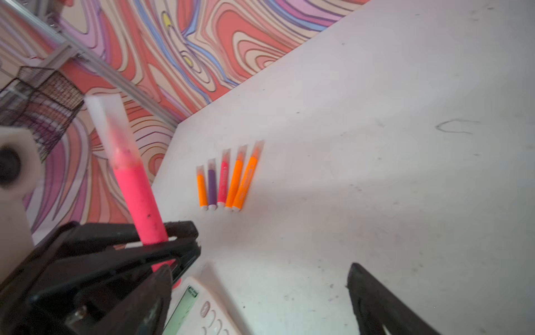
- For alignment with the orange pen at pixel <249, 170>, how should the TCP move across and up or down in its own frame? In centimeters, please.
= 0.9 left, 7.6 down
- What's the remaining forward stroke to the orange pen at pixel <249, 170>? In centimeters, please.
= 24.8
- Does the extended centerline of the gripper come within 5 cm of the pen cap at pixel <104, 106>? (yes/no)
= No.
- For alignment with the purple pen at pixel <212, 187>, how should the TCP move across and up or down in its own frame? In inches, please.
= 3.5 left, 5.1 down
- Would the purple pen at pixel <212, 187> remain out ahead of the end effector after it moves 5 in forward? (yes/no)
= Yes.
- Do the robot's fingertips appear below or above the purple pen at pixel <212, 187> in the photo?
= Below.
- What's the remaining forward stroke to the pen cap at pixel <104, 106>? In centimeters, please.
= 3.9
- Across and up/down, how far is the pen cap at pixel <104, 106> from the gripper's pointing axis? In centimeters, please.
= 7.7 left, 7.0 up
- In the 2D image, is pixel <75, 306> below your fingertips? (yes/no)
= Yes.
